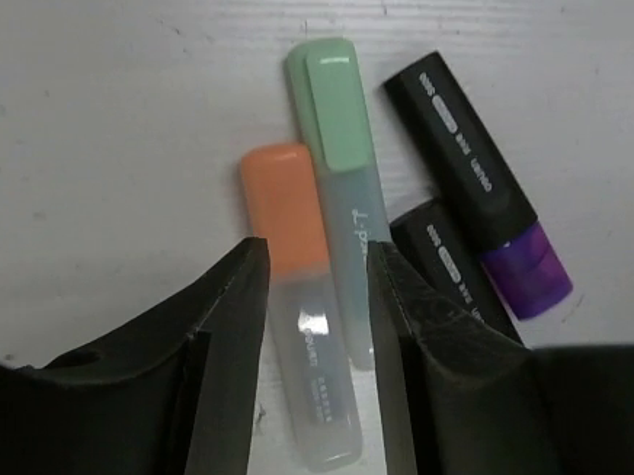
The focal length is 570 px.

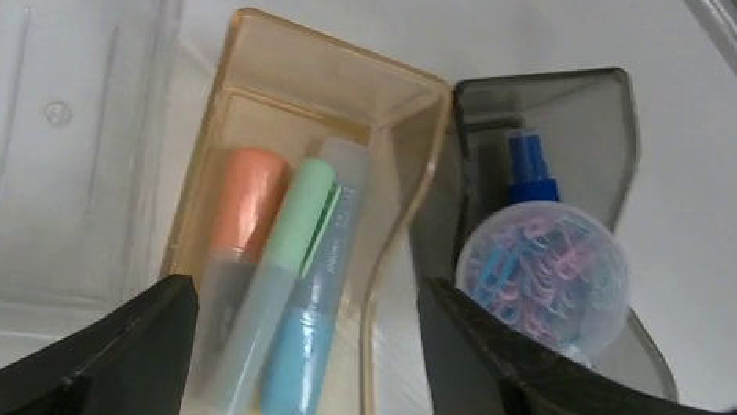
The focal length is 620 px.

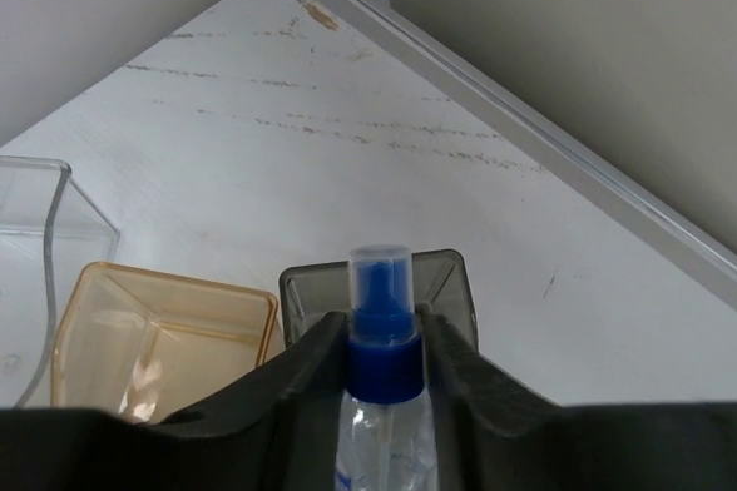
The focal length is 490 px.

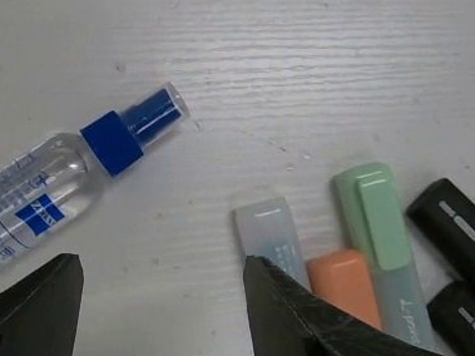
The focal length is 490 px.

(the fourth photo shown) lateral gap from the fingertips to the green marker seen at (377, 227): right 3.5 in
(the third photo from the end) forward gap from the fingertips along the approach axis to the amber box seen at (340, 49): 3.7 in
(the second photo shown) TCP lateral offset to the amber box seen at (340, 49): right 0.4 in
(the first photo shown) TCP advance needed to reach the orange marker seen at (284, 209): 1.3 in
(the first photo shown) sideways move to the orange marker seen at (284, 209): left 0.5 in
